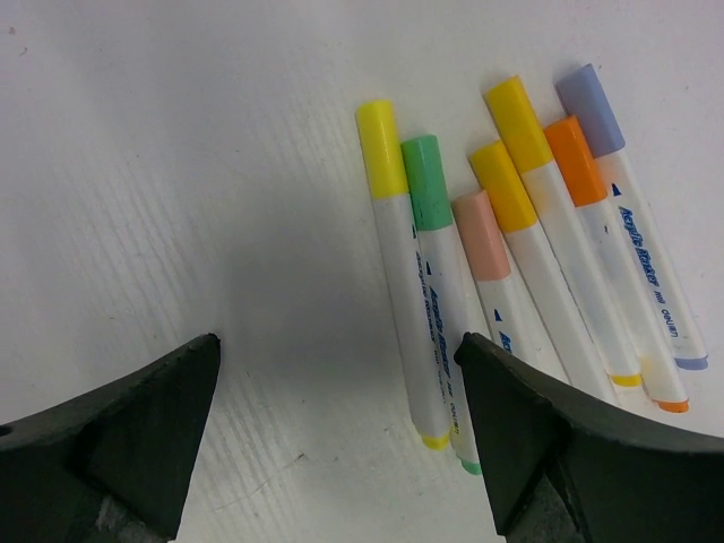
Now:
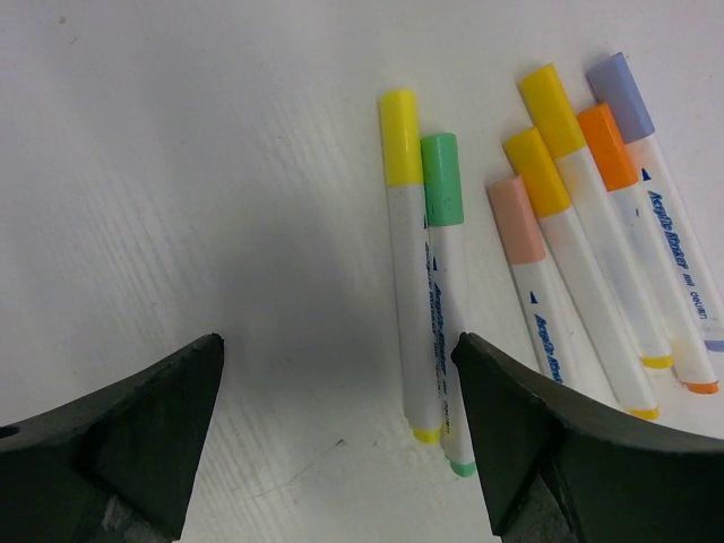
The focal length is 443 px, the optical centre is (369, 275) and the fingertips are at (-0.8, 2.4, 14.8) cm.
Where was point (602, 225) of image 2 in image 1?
[569, 241]
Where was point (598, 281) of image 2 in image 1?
[565, 298]
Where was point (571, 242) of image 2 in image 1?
[537, 258]
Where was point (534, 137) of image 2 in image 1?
[499, 151]
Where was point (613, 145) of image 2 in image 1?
[582, 159]
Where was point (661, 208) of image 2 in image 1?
[631, 224]
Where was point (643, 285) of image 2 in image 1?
[611, 302]
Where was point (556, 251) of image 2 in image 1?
[522, 267]
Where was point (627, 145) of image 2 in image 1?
[596, 159]
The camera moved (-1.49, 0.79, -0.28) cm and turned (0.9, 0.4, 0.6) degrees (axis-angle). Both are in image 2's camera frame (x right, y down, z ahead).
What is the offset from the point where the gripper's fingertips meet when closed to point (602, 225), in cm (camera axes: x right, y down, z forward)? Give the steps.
Match in image 1: (569, 241)
Lens distortion: small
Without the rotation = (569, 241) rotated by (-0.9, -0.4, -0.6) degrees = (565, 246)
Shift in x = 565 - 602 = -37 px
Pixels from centre = 565 - 369 = 196 px
Depth = (focal length * move right - pixels from centre * move ahead) / shift = (443 * (-1.49) - 196 * (-0.28)) / (-37) = (-660.07 - (-54.88)) / (-37) = -605.19 / (-37) = 16.4 cm
Right of the camera = (x - centre x) * depth / focal length = (602 - 369) * 16.4 / 443 = 8.6 cm
Down from the camera = (y - centre y) * depth / focal length = (225 - 275) * 16.4 / 443 = -1.9 cm
From the fingertips = (right, down, depth) - fingertips = (8.6, -1.9, 16.4) - (-0.8, 2.4, 14.8) = (9.4, -4.3, 1.6) cm
Between the fingers? no
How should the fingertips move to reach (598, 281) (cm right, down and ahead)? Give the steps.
Match in image 1: (565, 298)
Lens distortion: small
Without the rotation = (565, 298) rotated by (-0.9, -0.4, -0.6) degrees = (562, 303)
Shift in x = 562 - 598 = -36 px
Pixels from centre = 562 - 369 = 193 px
Depth = (focal length * move right - pixels from centre * move ahead) / shift = (443 * (-1.49) - 193 * (-0.28)) / (-36) = (-660.07 - (-54.04)) / (-36) = -606.03 / (-36) = 16.8 cm
Right of the camera = (x - centre x) * depth / focal length = (598 - 369) * 16.8 / 443 = 8.7 cm
Down from the camera = (y - centre y) * depth / focal length = (281 - 275) * 16.8 / 443 = 0.2 cm
From the fingertips = (right, down, depth) - fingertips = (8.7, 0.2, 16.8) - (-0.8, 2.4, 14.8) = (9.5, -2.2, 2.0) cm
Between the fingers? no
